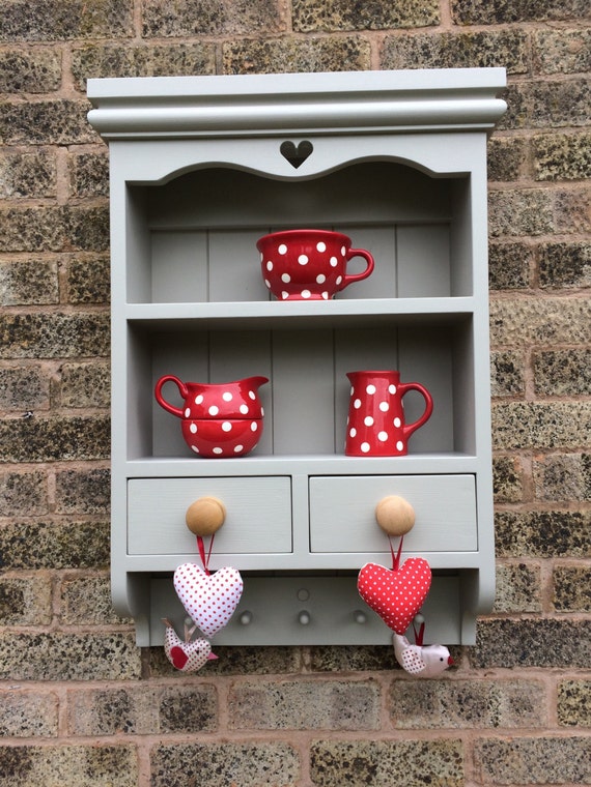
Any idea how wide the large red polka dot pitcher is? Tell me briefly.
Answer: 0.11 metres or so.
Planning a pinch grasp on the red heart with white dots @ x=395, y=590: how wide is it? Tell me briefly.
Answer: Around 0.09 metres across.
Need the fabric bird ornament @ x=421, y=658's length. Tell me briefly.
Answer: About 0.07 metres, I think.
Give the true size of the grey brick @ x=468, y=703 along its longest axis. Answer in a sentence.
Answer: It's about 0.21 metres long.
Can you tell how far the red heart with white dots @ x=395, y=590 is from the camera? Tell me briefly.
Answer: Somewhere near 1.29 metres.
